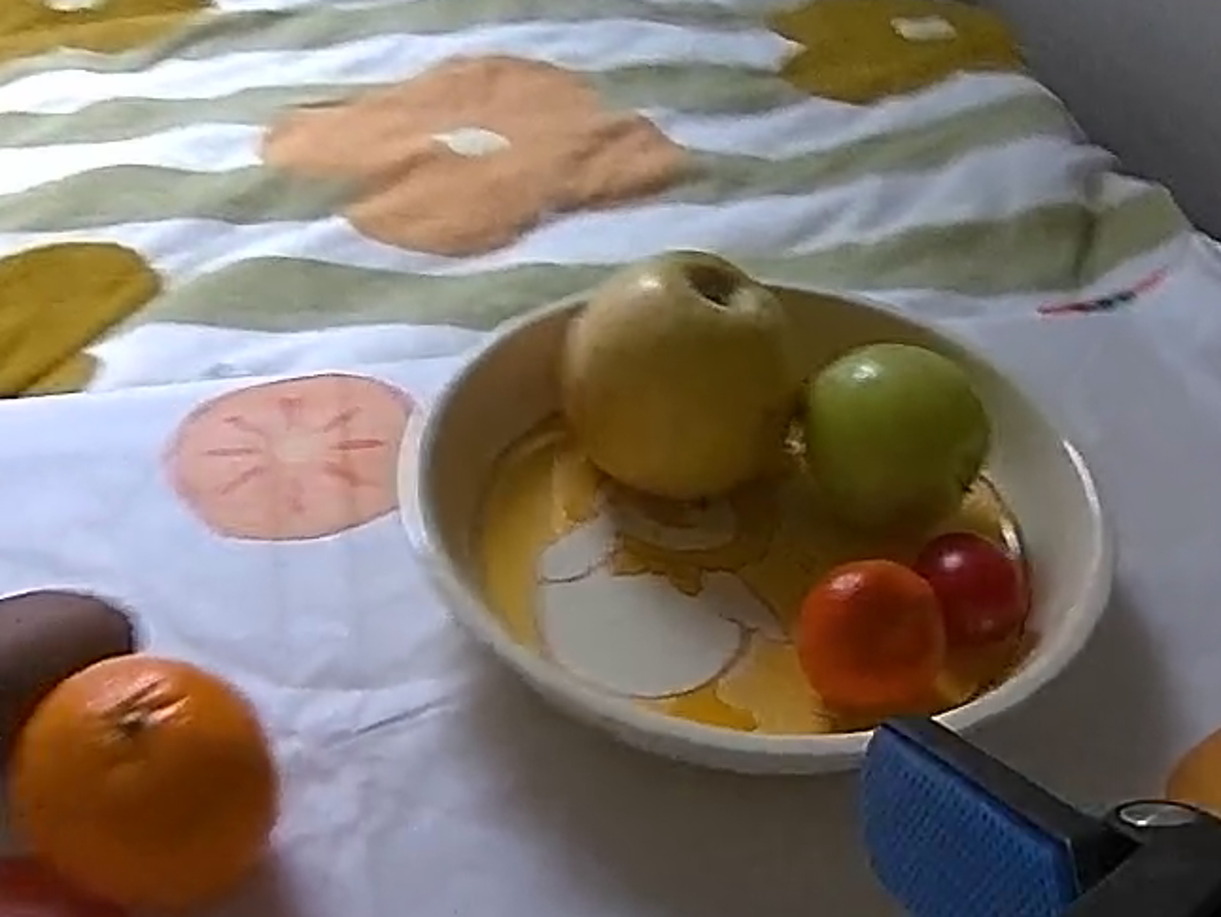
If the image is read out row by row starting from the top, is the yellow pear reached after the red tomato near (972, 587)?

No.

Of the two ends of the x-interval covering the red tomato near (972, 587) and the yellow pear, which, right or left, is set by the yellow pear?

Left.

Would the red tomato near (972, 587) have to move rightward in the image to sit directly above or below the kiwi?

No.

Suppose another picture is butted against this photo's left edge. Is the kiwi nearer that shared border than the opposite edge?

Yes.

